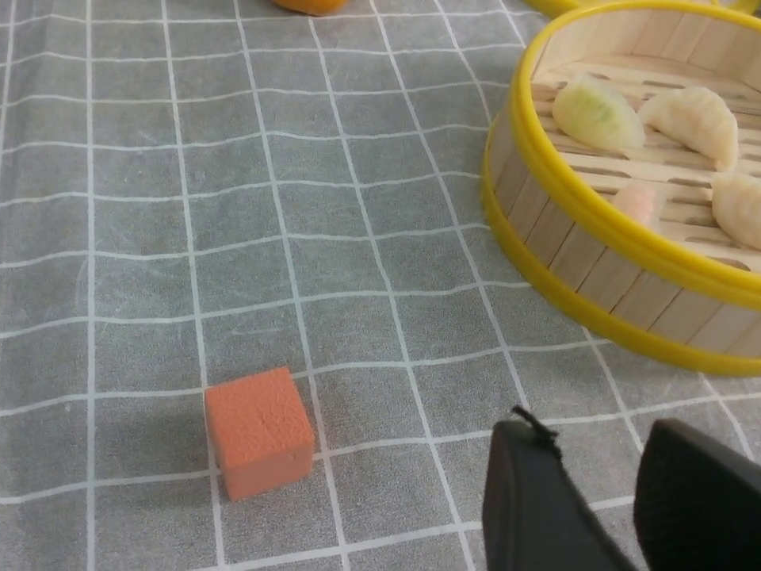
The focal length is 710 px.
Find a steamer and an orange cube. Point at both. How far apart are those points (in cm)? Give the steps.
Steamer: pixel (564, 199), depth ≈ 33.0 cm
Orange cube: pixel (258, 432), depth ≈ 27.4 cm
Offset across the image ≈ 16.7 cm
Depth offset = 33.0 - 27.4 = 5.6 cm
Straight-line distance = √(offset across the image² + depth offset²) = √(16.7² + 5.6²) = 17.6 cm
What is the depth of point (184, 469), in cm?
29.9
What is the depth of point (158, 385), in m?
0.32
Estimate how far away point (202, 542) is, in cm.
28.1
